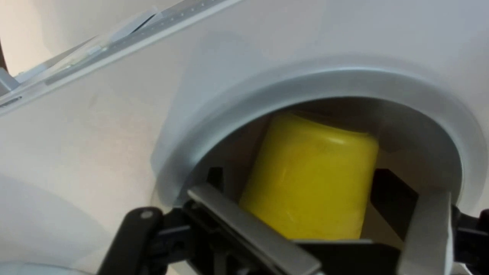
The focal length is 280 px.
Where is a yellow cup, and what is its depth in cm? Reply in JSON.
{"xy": [313, 172], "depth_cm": 12.7}
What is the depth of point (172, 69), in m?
0.09
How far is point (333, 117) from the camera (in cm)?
13.1
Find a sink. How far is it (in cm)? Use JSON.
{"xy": [344, 81], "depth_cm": 9.9}
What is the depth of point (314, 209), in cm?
13.2
